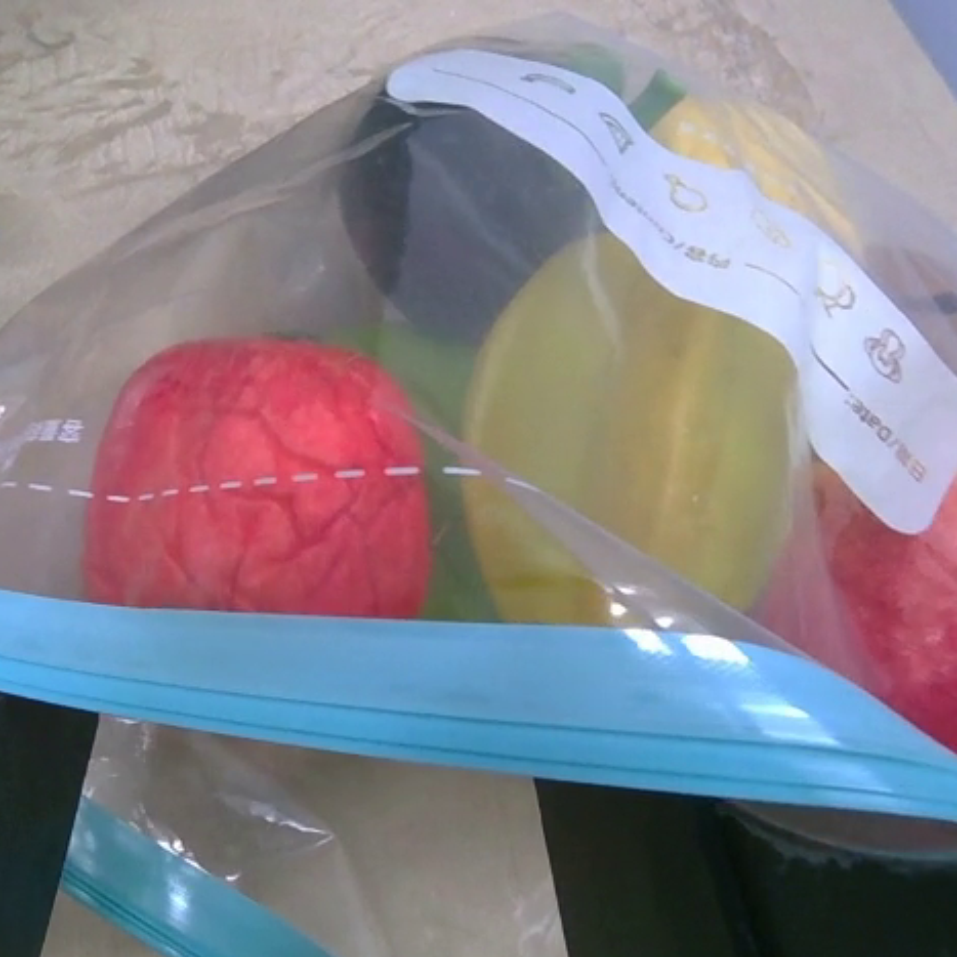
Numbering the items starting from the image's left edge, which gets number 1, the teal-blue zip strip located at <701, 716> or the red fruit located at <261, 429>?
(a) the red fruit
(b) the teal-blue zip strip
a
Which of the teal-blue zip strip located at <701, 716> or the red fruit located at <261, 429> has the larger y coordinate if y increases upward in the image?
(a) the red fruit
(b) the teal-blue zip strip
a
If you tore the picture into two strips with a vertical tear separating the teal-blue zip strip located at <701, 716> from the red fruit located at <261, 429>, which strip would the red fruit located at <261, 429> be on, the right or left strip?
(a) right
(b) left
b
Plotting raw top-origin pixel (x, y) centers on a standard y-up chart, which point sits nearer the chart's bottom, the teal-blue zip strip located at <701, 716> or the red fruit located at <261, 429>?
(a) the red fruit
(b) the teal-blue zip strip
a
